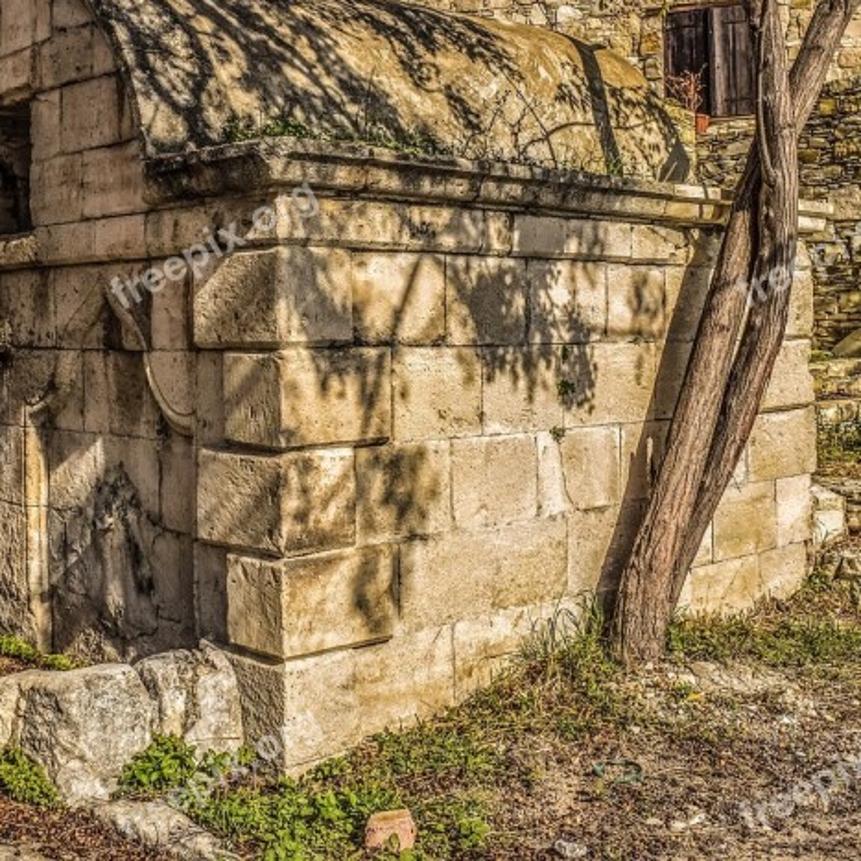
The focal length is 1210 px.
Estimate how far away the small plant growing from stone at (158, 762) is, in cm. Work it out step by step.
Opposite edges: (123, 768), (197, 768)
True span: about 26.5 cm
Span in the image = 197 - 123 = 74 px
Depth = focal length * true span / span in the image = 1210 * 26.5 / 74 = 433.3 cm
